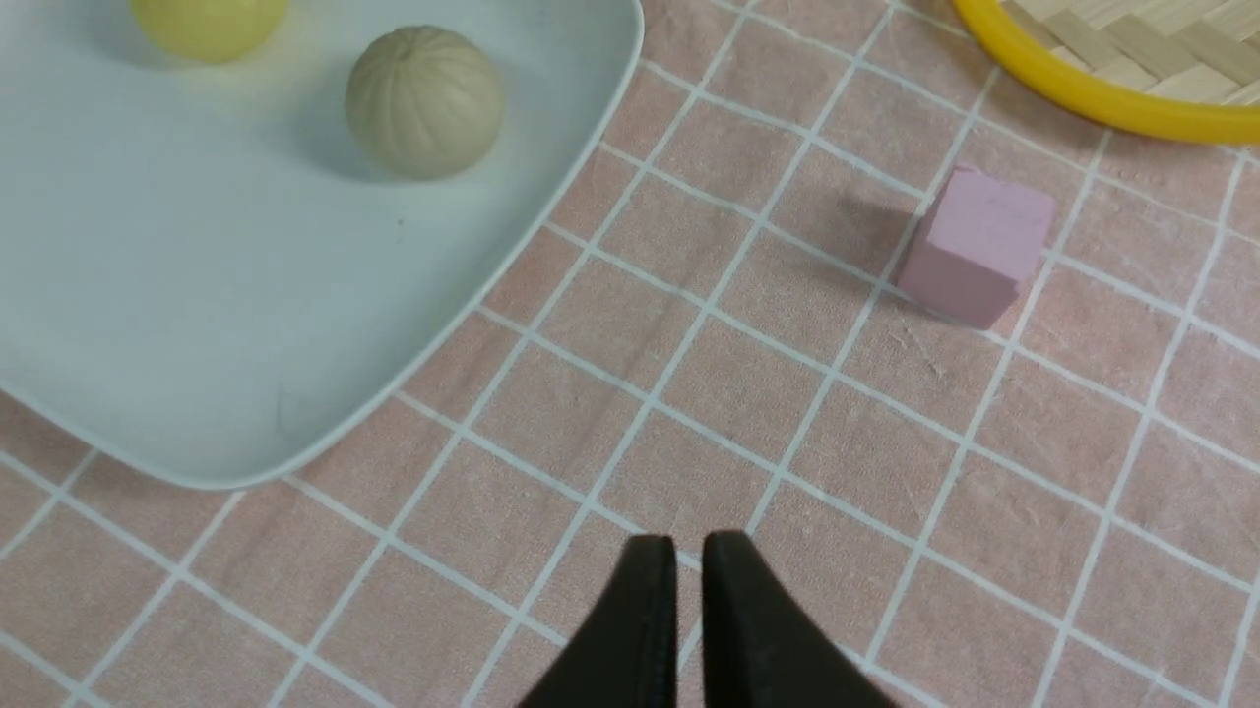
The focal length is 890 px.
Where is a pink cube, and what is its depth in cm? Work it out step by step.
Pixel: (981, 232)
Edges: (951, 316), (1001, 181)
Size in the image = sqrt((1001 - 951)**2 + (316 - 181)**2) = 144 px
True size ~ 4.7 cm
Distance = focal length * true size / size in the image = 890 * 4.7 / 144 = 29.0 cm
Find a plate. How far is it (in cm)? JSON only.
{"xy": [242, 278], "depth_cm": 30.9}
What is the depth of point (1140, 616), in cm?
27.6
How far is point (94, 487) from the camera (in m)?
0.286
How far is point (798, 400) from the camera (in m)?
0.299
